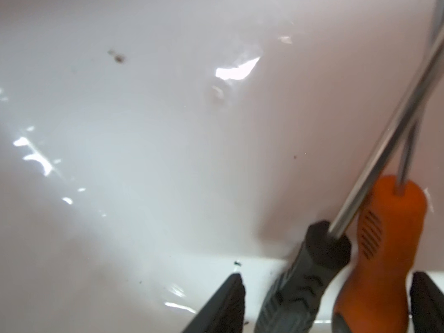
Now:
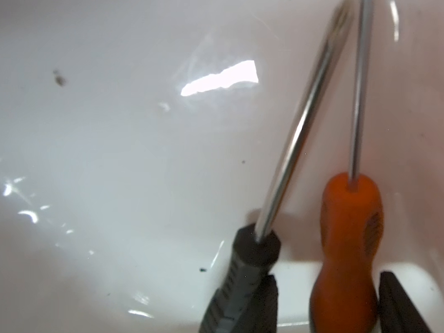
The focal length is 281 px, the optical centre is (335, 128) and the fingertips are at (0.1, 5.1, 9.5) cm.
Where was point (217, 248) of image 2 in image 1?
[254, 243]
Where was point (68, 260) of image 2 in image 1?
[102, 246]
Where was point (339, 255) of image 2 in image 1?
[383, 261]
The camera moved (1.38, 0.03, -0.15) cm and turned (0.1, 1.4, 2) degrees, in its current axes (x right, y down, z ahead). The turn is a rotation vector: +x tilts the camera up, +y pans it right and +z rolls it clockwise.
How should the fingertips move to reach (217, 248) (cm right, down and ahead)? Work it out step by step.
Match in image 1: (254, 243)
Lens distortion: small
With the camera's turn undone = (254, 243) rotated by (-0.1, -1.4, -2) degrees = (251, 247)
Shift in x = 251 - 217 = 34 px
Pixels from centre = 251 - 335 = -84 px
Depth = (focal length * move right - pixels from centre * move ahead) / shift = (281 * 1.38 - (-84) * (-0.15)) / 34 = (387.78 - 12.6) / 34 = 375.18 / 34 = 11.0 cm
Right of the camera: about -4.6 cm
Down from the camera: about 4.4 cm
From the fingertips = (right, down, depth) - fingertips = (-4.6, 4.4, 11.0) - (0.1, 5.1, 9.5) = (-4.7, -0.7, 1.5) cm
Between the fingers? no
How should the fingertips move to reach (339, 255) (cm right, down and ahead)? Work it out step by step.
Match in image 1: (383, 261)
Lens distortion: small
With the camera's turn undone = (383, 261) rotated by (-0.1, -1.4, -2) degrees = (381, 259)
Shift in x = 381 - 339 = 42 px
Pixels from centre = 381 - 335 = 46 px
Depth = (focal length * move right - pixels from centre * move ahead) / shift = (281 * 1.38 - 46 * (-0.15)) / 42 = (387.78 - (-6.9)) / 42 = 394.68 / 42 = 9.4 cm
Right of the camera: about 0.2 cm
Down from the camera: about 4.0 cm
From the fingertips = (right, down, depth) - fingertips = (0.2, 4.0, 9.4) - (0.1, 5.1, 9.5) = (0.1, -1.1, -0.1) cm
Between the fingers? maybe
